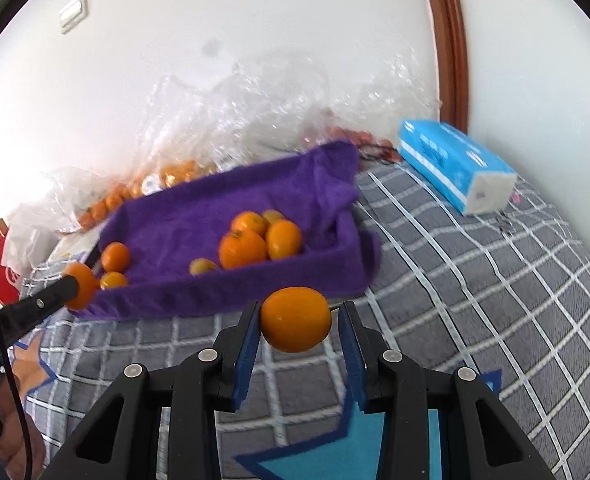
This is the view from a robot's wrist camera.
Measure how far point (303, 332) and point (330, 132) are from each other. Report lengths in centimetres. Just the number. 34.6
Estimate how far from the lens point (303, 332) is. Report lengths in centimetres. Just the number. 10.3
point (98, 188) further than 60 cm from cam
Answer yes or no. no
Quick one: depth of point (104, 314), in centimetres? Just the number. 20.2
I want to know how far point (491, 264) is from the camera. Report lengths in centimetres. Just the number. 17.1
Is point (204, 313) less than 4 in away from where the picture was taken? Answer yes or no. no
